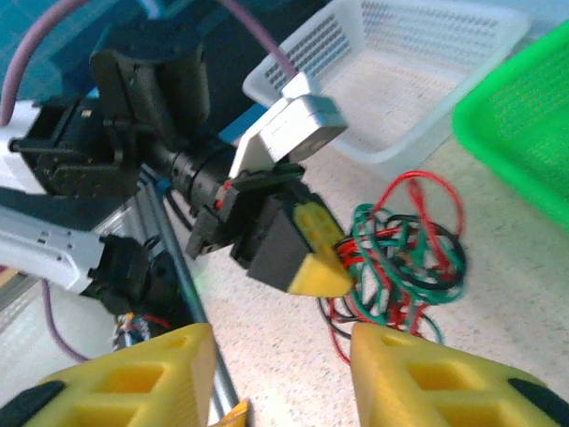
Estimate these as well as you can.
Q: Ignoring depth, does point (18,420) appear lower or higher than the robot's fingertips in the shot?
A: Lower.
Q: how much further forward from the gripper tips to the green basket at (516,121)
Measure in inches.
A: 13.9 inches.
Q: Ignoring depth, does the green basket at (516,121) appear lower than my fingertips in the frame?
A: No.
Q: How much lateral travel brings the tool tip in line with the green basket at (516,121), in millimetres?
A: 274 millimetres right.
